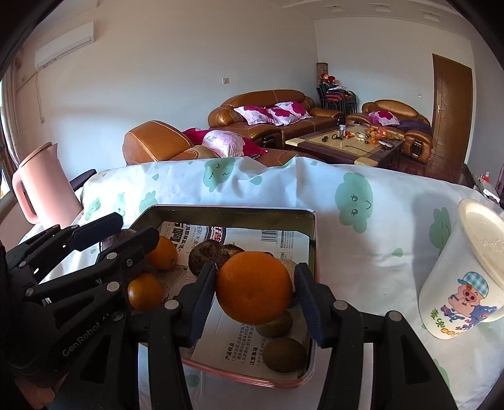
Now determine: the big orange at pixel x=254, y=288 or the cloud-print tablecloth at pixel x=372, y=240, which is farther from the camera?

the cloud-print tablecloth

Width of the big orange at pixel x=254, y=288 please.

0.041 meters

